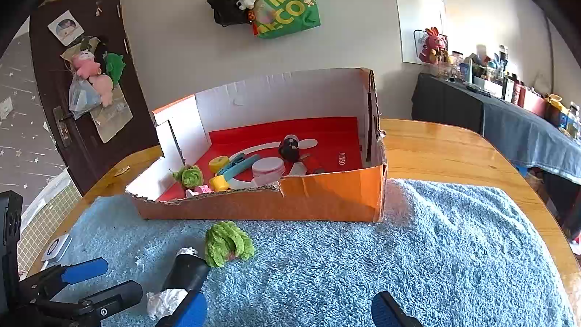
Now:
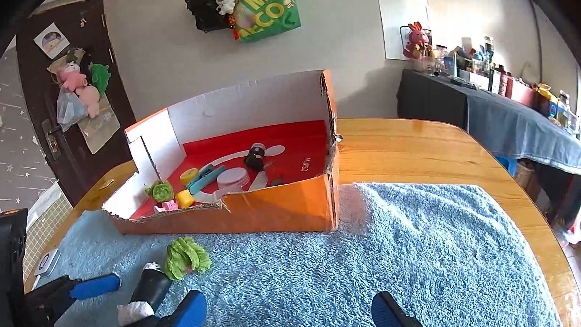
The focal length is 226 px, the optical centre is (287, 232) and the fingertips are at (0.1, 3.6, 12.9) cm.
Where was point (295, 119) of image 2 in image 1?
[327, 114]
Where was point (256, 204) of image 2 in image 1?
[311, 189]
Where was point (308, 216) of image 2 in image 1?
[359, 206]
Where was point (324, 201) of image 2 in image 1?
[378, 191]
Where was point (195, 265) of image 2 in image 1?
[240, 251]
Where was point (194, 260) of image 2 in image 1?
[239, 246]
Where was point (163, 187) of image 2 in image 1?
[193, 171]
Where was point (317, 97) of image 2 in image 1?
[353, 93]
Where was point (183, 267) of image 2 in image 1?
[226, 253]
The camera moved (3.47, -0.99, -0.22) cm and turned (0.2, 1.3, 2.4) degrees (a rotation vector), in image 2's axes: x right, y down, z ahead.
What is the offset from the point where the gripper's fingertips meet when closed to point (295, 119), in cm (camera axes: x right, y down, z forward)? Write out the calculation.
Same point in image 1: (327, 114)
Lens distortion: too large to triangulate
Depth by eye ≈ 30.4 cm
Right of the camera ≈ 1.2 cm
Down from the camera ≈ -16.6 cm
Offset = (right, down, depth) - fingertips = (1.2, -16.6, 30.4) - (0.1, 3.6, 12.9) = (1.1, -20.2, 17.5) cm
Is that point where the fingertips would close? no
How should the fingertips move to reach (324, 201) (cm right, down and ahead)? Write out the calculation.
Same point in image 1: (378, 191)
Lens distortion: too large to triangulate
Depth by eye ≈ 15.5 cm
Right of the camera = (x - centre x) · depth / focal length = (324 - 287) · 15.5 / 226 = 2.5 cm
Down from the camera = (y - centre y) · depth / focal length = (201 - 232) · 15.5 / 226 = -2.1 cm
Offset = (right, down, depth) - fingertips = (2.5, -2.1, 15.5) - (0.1, 3.6, 12.9) = (2.4, -5.7, 2.6) cm
Is that point where the fingertips would close? no
